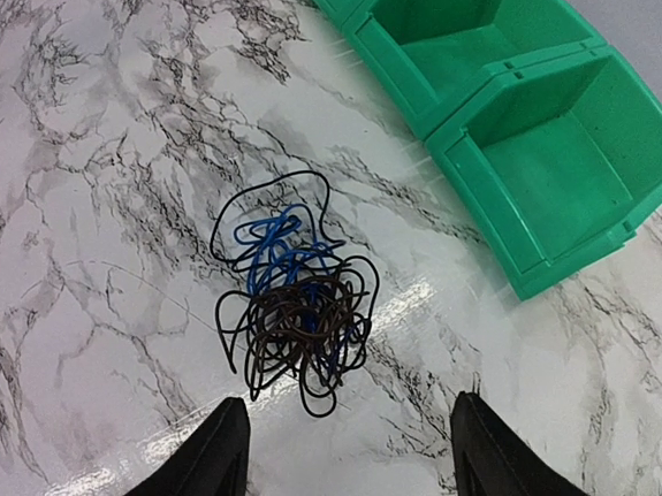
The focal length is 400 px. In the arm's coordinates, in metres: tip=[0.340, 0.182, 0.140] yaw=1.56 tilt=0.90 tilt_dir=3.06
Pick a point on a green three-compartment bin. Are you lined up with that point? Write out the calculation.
Green three-compartment bin: at (558, 150)
Where the gripper would land if lowered straight down: (329, 403)
Offset right in the picture ≈ 0.187 m
Offset up in the picture ≈ 0.182 m
Picture right, in the arm's axes = (cos(yaw), sin(yaw)) = (cos(1.56), sin(1.56)) = (0.011, 1.000)
Picture up, in the arm's axes = (-sin(yaw), cos(yaw)) = (-1.000, 0.011)
Move = offset right × picture right + offset up × picture up = 0.187 × (0.011, 1.000) + 0.182 × (-1.000, 0.011) = (-0.180, 0.189) m
Target = tip + move = (0.340, 0.182) + (-0.180, 0.189) = (0.160, 0.371) m
Distance to move = √((-0.180)² + 0.189²) = 0.261 m
Lined up (within 0.02 m)? 0.261 ≥ 0.02, so no
